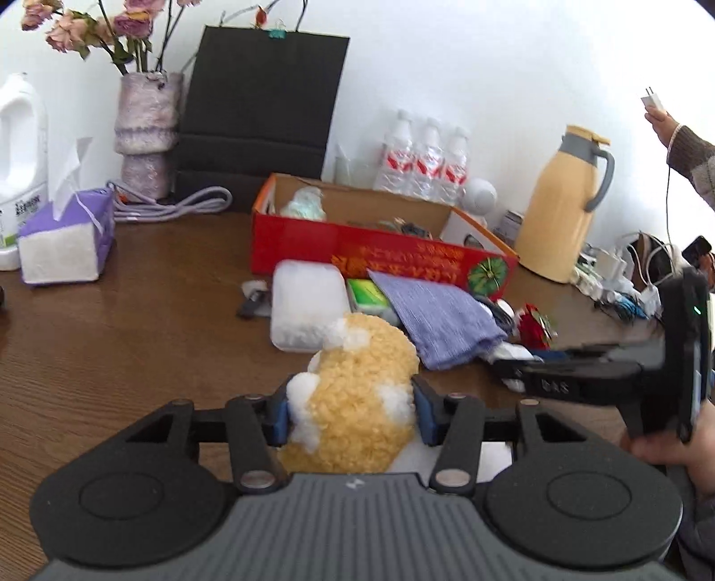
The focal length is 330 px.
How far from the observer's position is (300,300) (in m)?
0.260

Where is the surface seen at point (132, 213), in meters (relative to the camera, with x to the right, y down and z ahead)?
(-0.345, -0.133, 0.416)

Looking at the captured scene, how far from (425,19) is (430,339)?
0.630 metres

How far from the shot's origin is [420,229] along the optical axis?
20.28 inches

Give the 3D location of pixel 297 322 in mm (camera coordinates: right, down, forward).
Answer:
(-44, 17, 246)

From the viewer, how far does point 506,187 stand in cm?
70.1

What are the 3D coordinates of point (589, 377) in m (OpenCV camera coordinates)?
(0.141, 0.047, 0.162)

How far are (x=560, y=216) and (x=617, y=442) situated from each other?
0.440 meters

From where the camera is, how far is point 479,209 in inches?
25.61

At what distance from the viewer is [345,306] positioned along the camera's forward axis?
0.911 ft

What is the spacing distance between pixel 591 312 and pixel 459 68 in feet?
1.787

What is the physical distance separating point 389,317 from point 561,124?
0.727 meters

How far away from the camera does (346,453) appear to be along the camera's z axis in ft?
0.349

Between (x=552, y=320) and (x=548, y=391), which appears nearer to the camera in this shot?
(x=548, y=391)

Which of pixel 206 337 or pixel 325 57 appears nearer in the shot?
pixel 206 337

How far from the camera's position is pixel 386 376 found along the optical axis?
129 millimetres

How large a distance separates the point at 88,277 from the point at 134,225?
17.6 cm

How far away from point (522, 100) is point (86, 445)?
2.906ft

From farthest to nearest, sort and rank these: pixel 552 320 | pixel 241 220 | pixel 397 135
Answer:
1. pixel 397 135
2. pixel 241 220
3. pixel 552 320

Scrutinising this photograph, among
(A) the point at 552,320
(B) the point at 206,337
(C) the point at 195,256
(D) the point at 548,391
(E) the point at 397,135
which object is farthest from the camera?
(E) the point at 397,135

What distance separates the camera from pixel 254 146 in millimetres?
483

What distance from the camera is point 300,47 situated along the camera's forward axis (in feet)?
1.353
